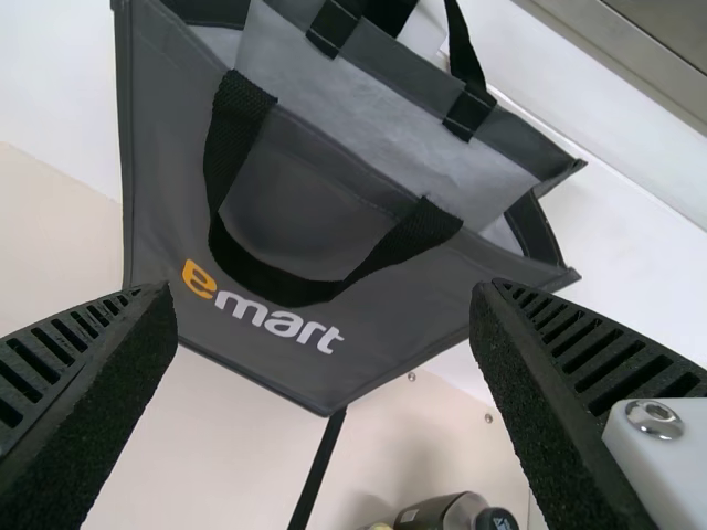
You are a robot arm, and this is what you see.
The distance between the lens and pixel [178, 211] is 32 centimeters.
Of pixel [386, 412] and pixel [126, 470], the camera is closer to pixel [126, 470].
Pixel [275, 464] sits 51 centimeters from the camera.
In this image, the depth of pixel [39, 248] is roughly 52 centimeters.
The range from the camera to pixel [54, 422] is 7 centimeters.
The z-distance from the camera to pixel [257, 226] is 29 centimeters.
